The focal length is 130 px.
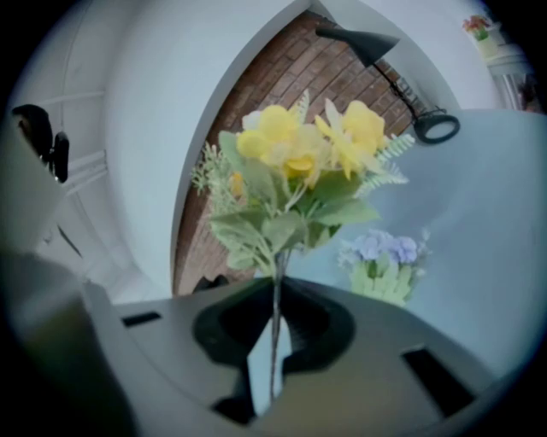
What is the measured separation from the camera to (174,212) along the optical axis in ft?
2.433

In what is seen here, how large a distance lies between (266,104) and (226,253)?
1.034 meters

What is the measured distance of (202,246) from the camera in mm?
1056

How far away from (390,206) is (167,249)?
168.6 cm

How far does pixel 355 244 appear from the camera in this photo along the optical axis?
19.0cm

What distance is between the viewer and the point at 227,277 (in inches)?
48.46

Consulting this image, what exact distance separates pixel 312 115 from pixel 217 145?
479mm

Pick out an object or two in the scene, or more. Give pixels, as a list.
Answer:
- stem (275, 294)
- yellow blooms (299, 154)

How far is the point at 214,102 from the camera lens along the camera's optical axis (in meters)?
0.403

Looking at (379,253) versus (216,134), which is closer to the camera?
(379,253)

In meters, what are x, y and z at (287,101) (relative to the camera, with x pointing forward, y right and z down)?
(0.431, 0.047, -0.462)

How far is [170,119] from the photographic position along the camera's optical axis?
0.430 metres

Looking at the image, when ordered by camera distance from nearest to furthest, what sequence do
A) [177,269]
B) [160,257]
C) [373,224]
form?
[373,224], [160,257], [177,269]

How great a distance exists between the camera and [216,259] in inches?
43.43

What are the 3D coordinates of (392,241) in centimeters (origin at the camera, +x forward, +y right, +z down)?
(14.9, 17.3, 4.1)

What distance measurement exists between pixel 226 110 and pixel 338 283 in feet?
2.610

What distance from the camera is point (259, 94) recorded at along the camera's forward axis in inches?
17.05

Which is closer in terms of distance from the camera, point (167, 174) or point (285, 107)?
point (285, 107)
